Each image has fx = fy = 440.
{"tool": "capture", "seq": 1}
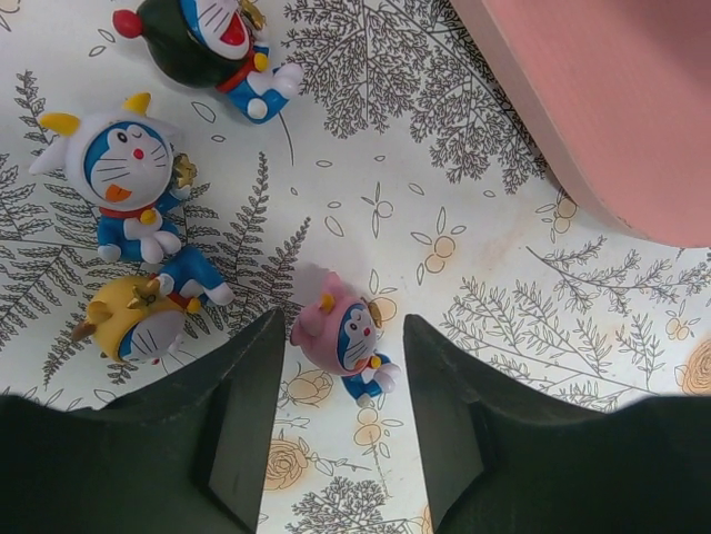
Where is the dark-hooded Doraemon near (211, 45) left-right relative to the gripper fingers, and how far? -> 3.4cm left.
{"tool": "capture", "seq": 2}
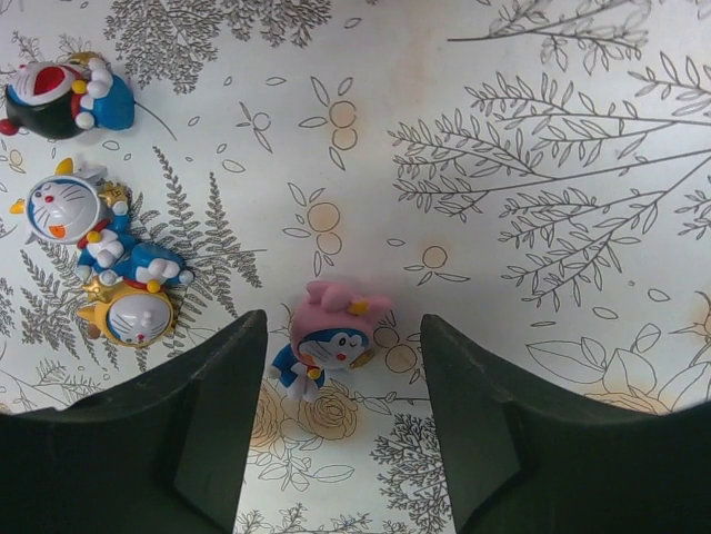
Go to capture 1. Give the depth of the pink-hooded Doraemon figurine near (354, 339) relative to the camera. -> 14.9cm.
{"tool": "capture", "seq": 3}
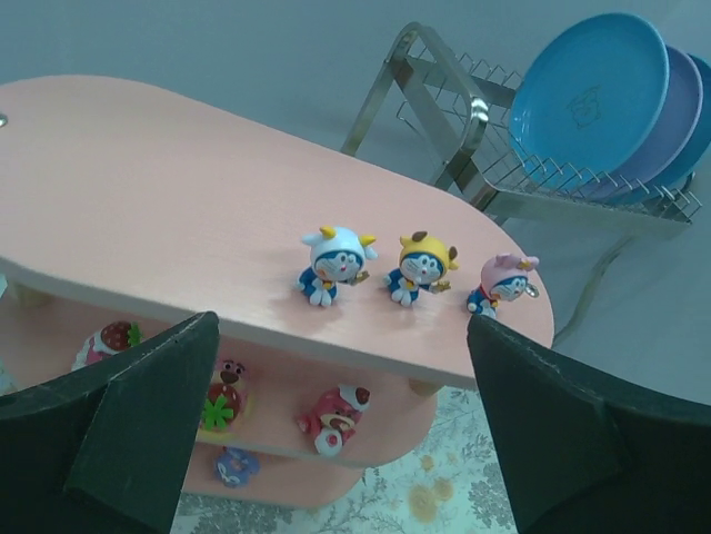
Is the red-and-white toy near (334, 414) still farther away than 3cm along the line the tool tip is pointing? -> Yes.
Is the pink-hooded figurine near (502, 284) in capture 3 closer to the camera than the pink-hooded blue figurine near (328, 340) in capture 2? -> No.
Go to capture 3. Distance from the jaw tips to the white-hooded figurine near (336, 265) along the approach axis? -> 6.3cm.
